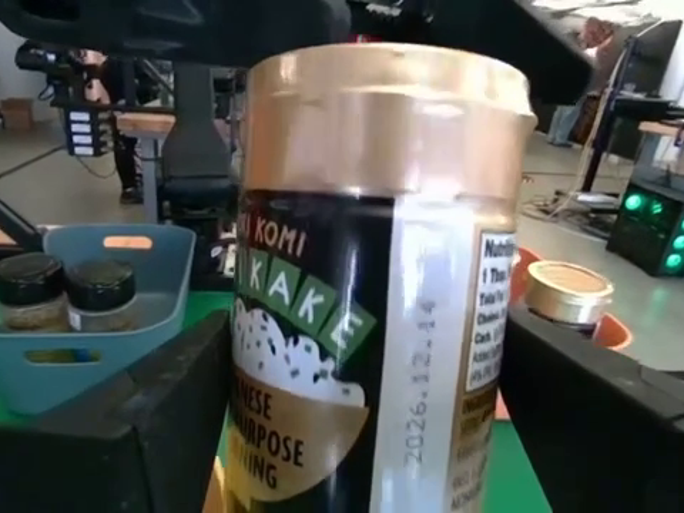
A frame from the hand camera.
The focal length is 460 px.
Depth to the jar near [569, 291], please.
The z-distance from the camera to the jar near [569, 291] is 35 cm.
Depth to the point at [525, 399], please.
The z-distance from the camera to the point at [525, 399] is 9 cm.
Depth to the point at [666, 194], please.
The z-distance from the camera to the point at [666, 194] is 296 cm.
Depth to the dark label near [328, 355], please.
The z-distance from the camera to the dark label near [328, 355] is 9 cm.
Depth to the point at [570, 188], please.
The z-distance from the camera to the point at [570, 188] is 403 cm.
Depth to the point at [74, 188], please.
The z-distance from the camera to the point at [74, 188] is 298 cm.
